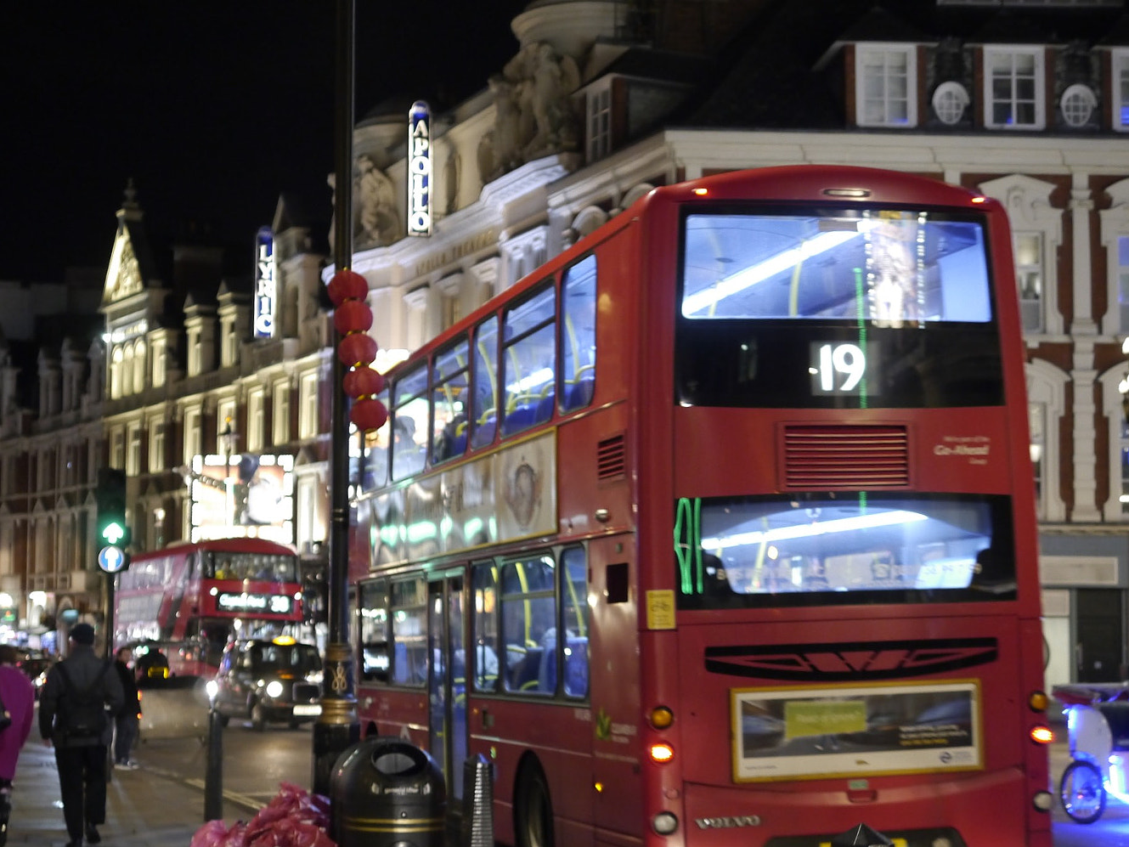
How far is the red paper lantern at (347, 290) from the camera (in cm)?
1288.3
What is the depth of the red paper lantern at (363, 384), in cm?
1328.9
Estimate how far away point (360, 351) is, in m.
13.234
